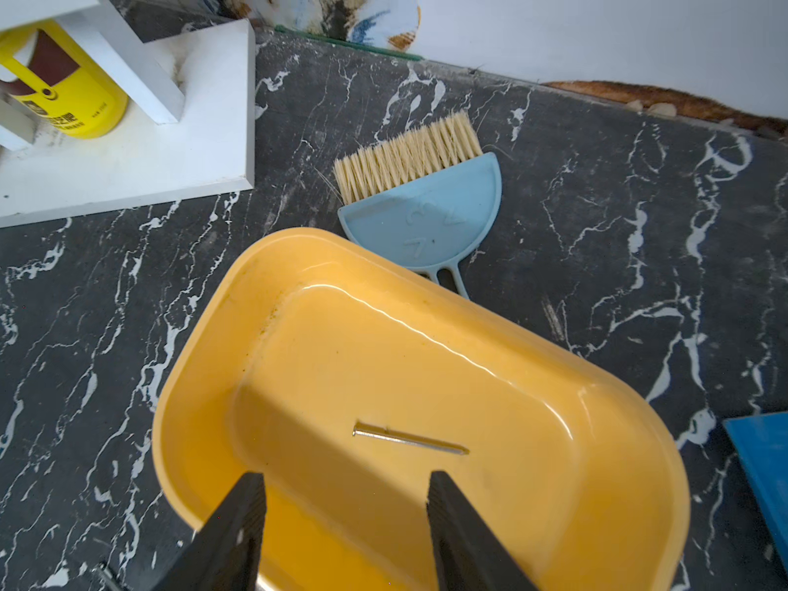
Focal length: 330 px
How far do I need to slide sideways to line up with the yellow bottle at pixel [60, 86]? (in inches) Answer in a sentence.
Lining my fingers up with the yellow bottle at pixel [60, 86] takes a sideways move of 8.6 inches to the left.

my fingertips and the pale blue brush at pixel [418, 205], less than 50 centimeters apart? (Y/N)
Y

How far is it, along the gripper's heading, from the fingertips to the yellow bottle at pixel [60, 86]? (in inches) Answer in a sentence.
The remaining forward travel before the fingers are even with the yellow bottle at pixel [60, 86] is 9.0 inches.

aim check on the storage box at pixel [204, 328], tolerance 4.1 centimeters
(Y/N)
N

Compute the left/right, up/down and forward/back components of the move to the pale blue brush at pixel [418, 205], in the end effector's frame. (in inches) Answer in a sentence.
Move 2.1 inches to the right, 1.4 inches up and 7.6 inches forward.

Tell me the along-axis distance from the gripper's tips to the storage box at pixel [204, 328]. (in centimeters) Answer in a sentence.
Ignoring sideways offset, the storage box at pixel [204, 328] is ahead of the fingertips along the gripper's axis by 10.4 centimeters.

